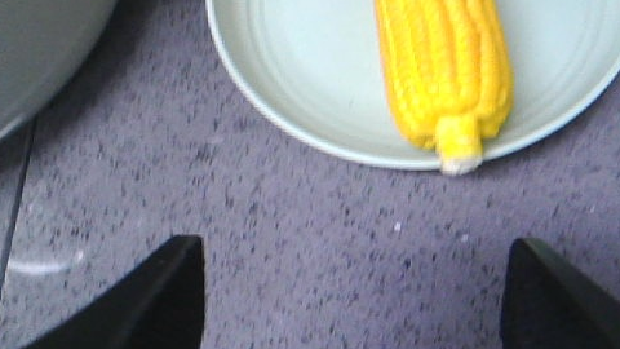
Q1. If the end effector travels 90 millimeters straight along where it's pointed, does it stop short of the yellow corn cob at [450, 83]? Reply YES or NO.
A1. YES.

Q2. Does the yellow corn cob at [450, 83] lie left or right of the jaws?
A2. Right.

